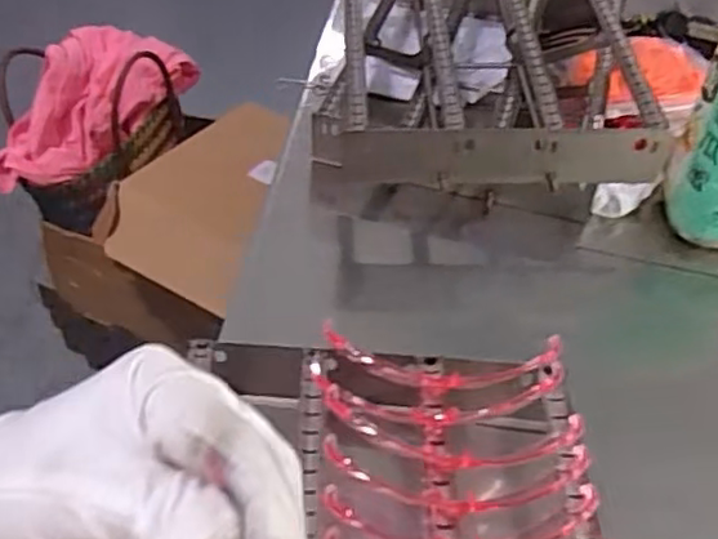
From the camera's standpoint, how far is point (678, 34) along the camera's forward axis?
872 millimetres

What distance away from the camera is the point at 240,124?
3.535ft

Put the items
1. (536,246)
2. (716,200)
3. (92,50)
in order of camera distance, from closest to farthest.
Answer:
(716,200) < (536,246) < (92,50)

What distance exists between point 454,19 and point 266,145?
0.33 metres

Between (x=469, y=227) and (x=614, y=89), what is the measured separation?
206 millimetres

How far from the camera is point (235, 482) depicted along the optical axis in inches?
8.26

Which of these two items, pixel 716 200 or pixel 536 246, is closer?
pixel 716 200

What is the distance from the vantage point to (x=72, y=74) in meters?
0.98

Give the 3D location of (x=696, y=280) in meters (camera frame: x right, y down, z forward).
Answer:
(0.266, 0.003, 0.674)

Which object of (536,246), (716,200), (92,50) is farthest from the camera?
(92,50)

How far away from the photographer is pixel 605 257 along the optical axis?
693mm

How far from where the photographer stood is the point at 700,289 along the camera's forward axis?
67.0 cm

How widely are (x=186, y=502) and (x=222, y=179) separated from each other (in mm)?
812

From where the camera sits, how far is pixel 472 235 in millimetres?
753

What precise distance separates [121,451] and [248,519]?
0.162 ft

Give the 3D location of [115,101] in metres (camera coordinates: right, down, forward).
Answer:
(-0.328, -0.225, 0.983)

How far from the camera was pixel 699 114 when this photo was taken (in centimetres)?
64.5

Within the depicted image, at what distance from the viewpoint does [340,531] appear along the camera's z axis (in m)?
0.40

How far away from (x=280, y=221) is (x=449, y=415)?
11.80 inches

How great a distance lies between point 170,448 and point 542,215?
54.7cm

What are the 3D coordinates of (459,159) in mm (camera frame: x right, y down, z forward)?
(77, -90, 625)

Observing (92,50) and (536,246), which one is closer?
(536,246)
